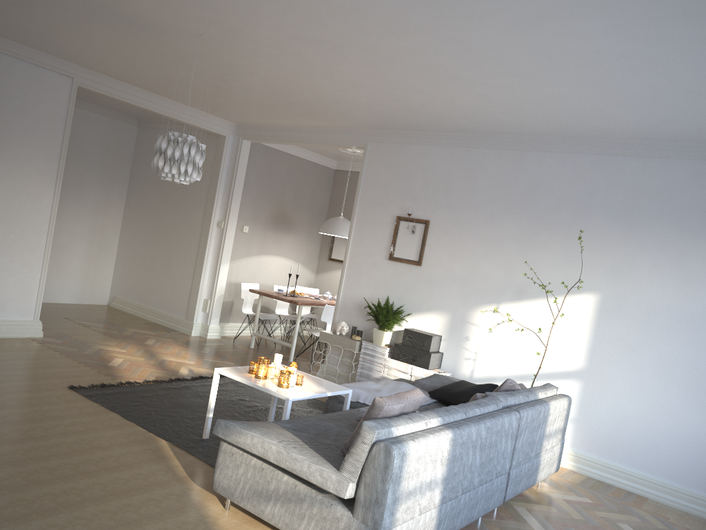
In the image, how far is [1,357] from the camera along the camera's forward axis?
535 cm

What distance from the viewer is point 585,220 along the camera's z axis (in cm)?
526

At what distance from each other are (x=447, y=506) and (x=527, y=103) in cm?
293

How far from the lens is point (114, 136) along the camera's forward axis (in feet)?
28.7

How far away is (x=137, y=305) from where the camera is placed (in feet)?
28.4

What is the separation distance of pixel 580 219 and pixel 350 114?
7.83ft

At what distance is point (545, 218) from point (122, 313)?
19.6 feet

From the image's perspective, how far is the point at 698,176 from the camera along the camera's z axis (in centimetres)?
478

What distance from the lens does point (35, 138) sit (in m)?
5.99

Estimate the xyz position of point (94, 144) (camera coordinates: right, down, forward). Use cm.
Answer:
(-360, -181, 853)

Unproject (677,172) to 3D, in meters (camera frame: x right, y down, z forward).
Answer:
(2.58, -0.82, 4.87)

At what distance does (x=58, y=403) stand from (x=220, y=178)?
4.09 meters

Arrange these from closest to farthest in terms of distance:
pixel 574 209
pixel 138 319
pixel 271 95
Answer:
1. pixel 574 209
2. pixel 271 95
3. pixel 138 319

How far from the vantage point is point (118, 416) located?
173 inches

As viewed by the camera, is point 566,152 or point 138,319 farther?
point 138,319

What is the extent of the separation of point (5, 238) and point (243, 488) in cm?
422

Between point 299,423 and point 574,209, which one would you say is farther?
point 574,209

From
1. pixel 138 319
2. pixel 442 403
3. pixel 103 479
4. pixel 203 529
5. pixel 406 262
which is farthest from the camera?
pixel 138 319

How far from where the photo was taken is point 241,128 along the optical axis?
7.80m

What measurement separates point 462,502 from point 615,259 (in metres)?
2.76

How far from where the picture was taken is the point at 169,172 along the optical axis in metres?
4.25

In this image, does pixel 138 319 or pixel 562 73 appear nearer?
pixel 562 73

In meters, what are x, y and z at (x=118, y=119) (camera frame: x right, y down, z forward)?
(-3.34, -2.22, 8.73)
